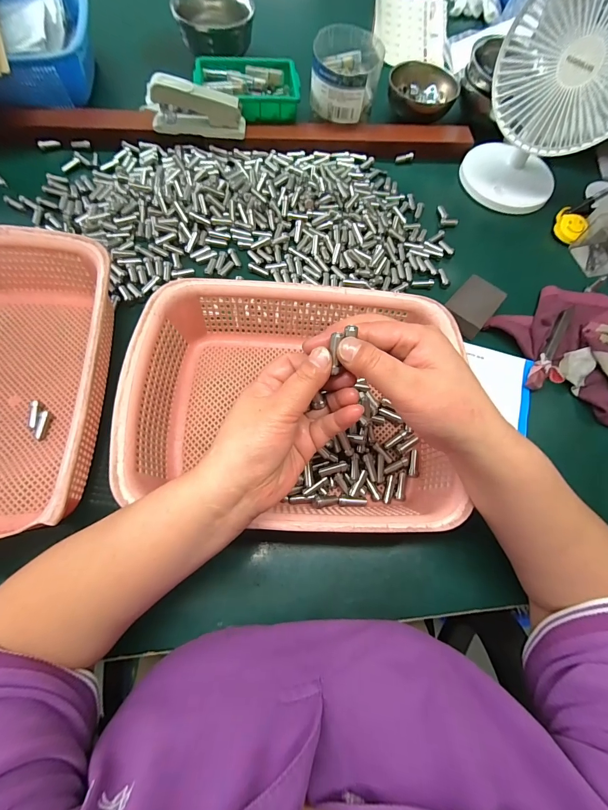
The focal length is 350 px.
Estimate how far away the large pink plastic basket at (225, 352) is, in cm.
32.9
